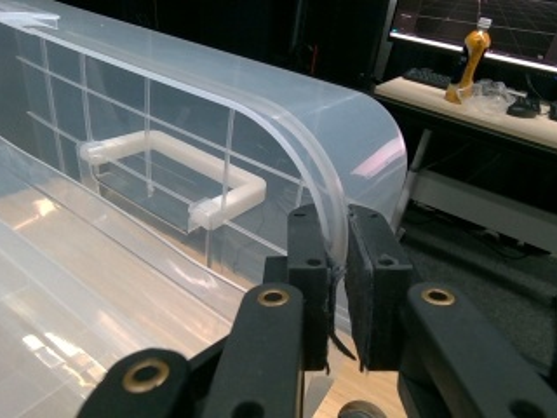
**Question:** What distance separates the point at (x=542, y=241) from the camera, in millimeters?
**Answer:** Roughly 1336 millimeters.

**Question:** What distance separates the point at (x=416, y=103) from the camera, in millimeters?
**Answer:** Roughly 951 millimeters.

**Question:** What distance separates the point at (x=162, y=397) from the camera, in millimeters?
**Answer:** Roughly 53 millimeters.

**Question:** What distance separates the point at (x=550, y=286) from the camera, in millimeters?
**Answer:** Roughly 1546 millimeters.

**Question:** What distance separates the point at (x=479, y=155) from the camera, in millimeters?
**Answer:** Roughly 1562 millimeters.

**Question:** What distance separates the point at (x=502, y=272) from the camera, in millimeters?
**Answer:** Roughly 1593 millimeters.

